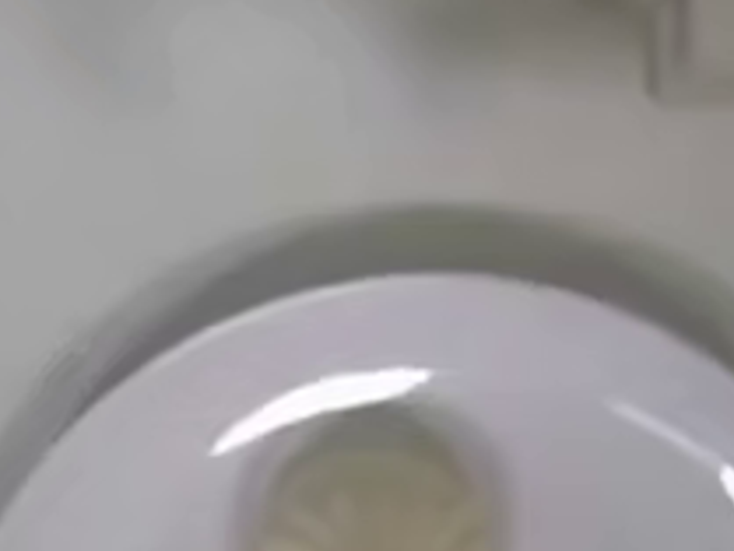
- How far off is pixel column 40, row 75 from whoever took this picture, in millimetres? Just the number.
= 387
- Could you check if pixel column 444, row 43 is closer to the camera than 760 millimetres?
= yep
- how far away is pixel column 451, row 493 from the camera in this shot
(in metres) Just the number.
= 0.362
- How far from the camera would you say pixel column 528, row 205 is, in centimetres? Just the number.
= 38.6
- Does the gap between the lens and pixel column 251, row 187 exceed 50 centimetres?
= nope
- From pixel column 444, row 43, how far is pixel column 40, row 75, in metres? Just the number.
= 0.135
